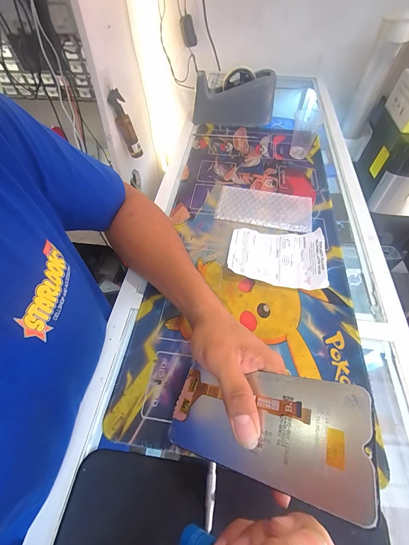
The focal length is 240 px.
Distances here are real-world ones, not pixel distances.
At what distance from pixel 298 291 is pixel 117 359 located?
26.6 cm

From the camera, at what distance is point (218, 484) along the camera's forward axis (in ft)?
0.78

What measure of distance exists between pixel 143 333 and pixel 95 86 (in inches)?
24.28

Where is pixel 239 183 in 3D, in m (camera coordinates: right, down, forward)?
(0.072, -0.182, 0.500)

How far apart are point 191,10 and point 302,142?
58.9cm

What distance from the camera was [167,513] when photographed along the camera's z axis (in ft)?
0.75

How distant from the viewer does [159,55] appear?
85.7cm

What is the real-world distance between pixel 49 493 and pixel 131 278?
9.94 inches

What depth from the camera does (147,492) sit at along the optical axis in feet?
0.79

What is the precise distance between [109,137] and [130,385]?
0.63 meters

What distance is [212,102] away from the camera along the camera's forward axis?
2.006 ft

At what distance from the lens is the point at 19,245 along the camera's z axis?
0.20 m

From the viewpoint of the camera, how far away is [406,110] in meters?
0.70

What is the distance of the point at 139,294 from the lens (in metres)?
0.36

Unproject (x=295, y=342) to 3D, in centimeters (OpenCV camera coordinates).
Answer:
(12.0, 9.1, 32.0)

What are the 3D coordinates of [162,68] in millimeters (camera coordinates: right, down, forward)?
(-154, -743, 889)

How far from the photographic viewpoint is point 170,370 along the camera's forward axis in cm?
30.1

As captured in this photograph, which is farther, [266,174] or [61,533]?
[266,174]

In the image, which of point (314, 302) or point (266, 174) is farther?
point (266, 174)

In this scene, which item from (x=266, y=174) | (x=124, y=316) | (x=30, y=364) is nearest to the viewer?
(x=30, y=364)

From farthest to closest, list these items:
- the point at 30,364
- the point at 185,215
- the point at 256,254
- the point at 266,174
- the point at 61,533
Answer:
the point at 266,174 > the point at 185,215 > the point at 256,254 > the point at 61,533 > the point at 30,364

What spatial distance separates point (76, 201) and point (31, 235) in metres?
0.09

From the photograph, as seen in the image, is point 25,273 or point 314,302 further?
point 314,302
